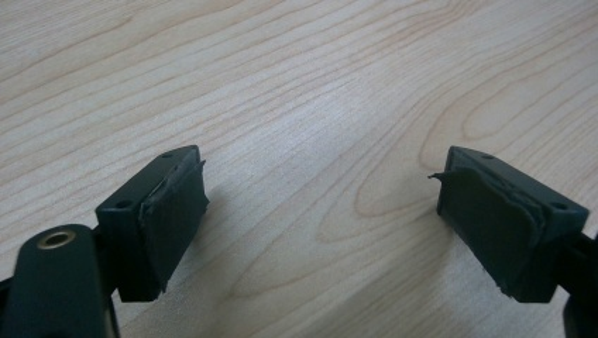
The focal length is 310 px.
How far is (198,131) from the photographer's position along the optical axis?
11.4 cm

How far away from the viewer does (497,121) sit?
116 millimetres

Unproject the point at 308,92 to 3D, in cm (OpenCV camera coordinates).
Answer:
(0.4, -3.0, 12.1)

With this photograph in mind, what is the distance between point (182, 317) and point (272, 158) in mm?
57

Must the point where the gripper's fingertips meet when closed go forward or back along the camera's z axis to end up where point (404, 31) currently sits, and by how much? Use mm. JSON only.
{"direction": "forward", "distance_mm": 24}

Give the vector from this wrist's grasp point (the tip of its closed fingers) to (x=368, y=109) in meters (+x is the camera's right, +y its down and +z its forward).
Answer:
(0.017, -0.030, 0.006)

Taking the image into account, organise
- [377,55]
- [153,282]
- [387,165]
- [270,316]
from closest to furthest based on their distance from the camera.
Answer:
[153,282] < [270,316] < [387,165] < [377,55]

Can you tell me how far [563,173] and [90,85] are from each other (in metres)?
0.182

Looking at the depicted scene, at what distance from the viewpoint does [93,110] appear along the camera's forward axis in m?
0.118

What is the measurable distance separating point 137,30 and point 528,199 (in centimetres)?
15.6

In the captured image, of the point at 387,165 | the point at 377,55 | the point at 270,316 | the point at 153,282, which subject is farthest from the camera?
the point at 377,55

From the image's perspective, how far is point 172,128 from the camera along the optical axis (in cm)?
11.4

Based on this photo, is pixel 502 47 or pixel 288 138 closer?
pixel 288 138

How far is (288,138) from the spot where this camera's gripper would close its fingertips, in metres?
0.023

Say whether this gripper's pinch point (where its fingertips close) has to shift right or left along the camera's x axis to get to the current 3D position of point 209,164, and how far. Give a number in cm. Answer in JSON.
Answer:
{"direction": "left", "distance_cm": 4.2}

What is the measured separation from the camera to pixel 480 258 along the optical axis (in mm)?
74

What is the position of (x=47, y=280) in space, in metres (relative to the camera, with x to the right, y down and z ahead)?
(-0.043, 0.019, 0.052)

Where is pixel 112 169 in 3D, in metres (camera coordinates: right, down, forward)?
(-0.065, 0.000, 0.107)

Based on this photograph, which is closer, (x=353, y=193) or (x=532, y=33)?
(x=353, y=193)

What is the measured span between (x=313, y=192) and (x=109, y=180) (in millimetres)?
71

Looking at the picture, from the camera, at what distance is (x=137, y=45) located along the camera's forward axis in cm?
13.2

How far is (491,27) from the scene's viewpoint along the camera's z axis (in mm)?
138

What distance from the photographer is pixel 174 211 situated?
7.2 centimetres

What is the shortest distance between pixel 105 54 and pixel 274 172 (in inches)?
3.65

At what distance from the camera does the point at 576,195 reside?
0.342ft

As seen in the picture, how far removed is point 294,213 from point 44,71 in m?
0.120
